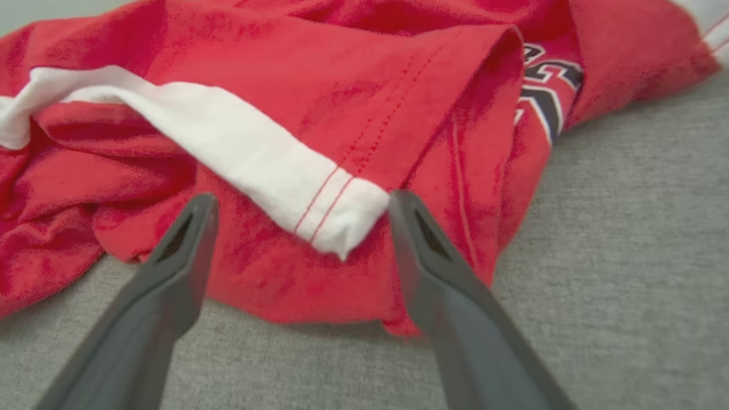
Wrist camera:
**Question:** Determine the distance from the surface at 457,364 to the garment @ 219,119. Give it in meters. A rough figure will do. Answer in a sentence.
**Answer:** The 3D distance between the surface at 457,364 and the garment @ 219,119 comes to 0.09 meters.

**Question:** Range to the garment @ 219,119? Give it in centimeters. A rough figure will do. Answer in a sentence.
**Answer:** The z-distance from the camera to the garment @ 219,119 is 13 centimeters.

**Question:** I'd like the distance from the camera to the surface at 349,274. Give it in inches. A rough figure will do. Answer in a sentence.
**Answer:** Along the camera's viewing axis, the surface at 349,274 is 5 inches out.

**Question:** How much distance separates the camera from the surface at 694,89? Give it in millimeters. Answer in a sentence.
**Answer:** Looking through the camera, the surface at 694,89 is about 152 millimeters away.

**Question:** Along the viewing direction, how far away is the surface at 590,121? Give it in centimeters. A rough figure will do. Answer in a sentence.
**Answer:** The surface at 590,121 appears at a camera distance of 15 centimeters.

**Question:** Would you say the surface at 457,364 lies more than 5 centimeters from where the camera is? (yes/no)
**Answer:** yes

